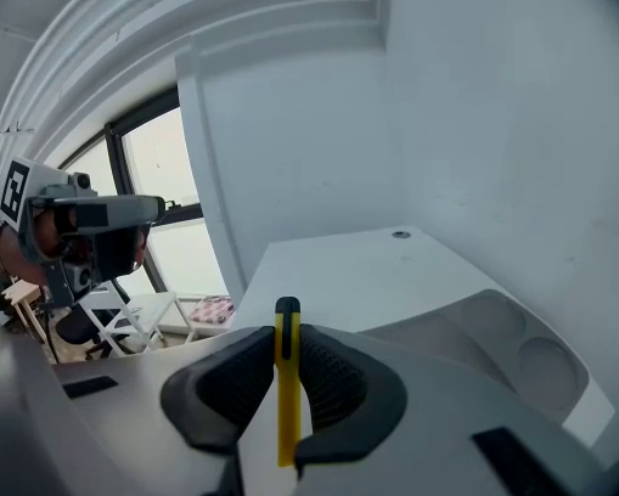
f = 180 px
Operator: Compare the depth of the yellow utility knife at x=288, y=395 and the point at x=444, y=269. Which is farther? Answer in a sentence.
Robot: Of the yellow utility knife at x=288, y=395 and the point at x=444, y=269, the one with the larger depth is the point at x=444, y=269.
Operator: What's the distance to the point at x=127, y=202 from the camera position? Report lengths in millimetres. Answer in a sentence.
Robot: From the lens, the point at x=127, y=202 is about 104 mm away.
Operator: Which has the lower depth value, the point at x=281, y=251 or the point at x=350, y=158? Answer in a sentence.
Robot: Weighing the point at x=281, y=251 against the point at x=350, y=158 for camera distance, the nearer is the point at x=281, y=251.
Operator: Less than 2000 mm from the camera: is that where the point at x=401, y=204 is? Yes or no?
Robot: Yes.
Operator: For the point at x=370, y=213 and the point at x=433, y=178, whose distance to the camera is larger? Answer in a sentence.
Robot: Comparing the point at x=370, y=213 with the point at x=433, y=178, the object at greater depth is the point at x=370, y=213.
